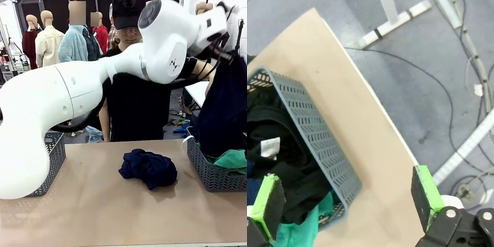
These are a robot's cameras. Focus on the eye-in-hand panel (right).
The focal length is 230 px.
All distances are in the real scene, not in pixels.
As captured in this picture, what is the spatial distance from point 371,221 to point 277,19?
1.571 m

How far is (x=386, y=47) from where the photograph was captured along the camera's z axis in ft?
4.321

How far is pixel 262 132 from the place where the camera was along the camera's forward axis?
0.355 meters

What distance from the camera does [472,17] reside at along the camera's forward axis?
1.192m

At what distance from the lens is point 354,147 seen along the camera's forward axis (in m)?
0.462

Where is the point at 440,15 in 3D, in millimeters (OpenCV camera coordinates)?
(429, -643, 1236)

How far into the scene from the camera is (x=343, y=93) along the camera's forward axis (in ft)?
1.518

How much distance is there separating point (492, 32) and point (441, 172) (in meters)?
0.888

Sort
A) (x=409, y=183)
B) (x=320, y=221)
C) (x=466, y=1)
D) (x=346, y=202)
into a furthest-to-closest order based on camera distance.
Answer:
1. (x=466, y=1)
2. (x=409, y=183)
3. (x=320, y=221)
4. (x=346, y=202)

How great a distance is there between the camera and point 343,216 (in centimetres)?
33.4

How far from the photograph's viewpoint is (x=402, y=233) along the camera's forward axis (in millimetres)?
446

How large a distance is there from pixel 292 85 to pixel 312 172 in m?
0.172

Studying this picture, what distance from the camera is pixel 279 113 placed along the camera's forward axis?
0.352 metres

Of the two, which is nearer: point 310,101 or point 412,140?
point 310,101

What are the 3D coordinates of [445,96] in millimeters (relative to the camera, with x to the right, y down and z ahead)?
(425, -154, 1251)

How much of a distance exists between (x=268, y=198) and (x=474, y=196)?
135.7 centimetres

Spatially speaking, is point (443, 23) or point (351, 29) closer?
point (443, 23)

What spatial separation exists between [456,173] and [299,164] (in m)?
1.092

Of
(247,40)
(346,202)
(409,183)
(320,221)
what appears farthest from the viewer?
(247,40)

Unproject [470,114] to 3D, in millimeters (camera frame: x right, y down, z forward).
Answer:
(569, -52, 1222)

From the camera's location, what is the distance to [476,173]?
1217mm

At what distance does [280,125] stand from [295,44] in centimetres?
22.2
